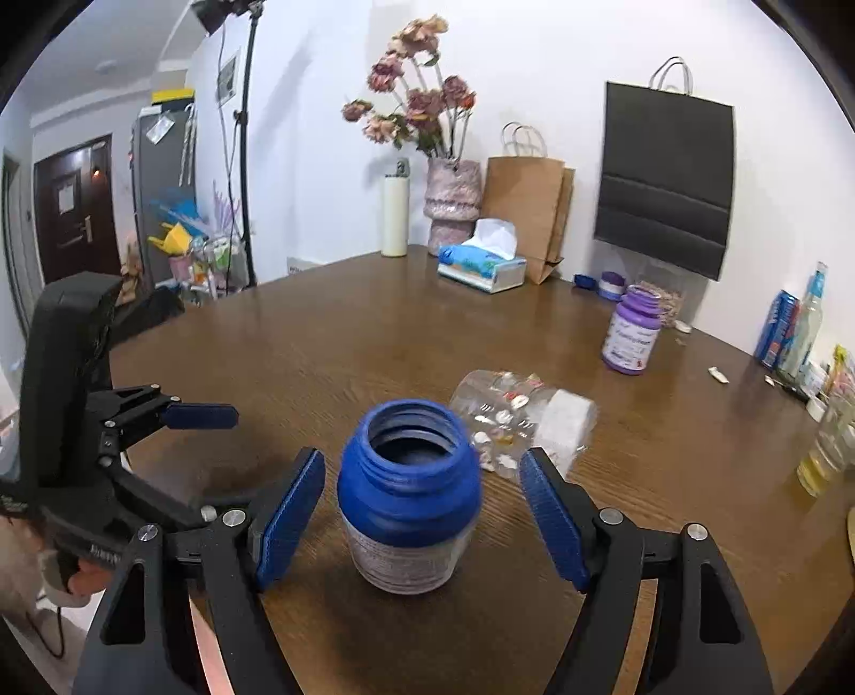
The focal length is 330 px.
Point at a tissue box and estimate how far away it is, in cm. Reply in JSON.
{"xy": [485, 271], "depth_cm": 53.8}
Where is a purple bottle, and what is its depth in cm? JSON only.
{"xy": [634, 329], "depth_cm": 32.1}
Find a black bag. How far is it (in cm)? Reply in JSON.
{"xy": [666, 186], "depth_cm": 37.5}
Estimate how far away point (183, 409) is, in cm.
17.6
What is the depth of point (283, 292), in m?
0.524
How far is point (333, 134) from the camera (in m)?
0.921
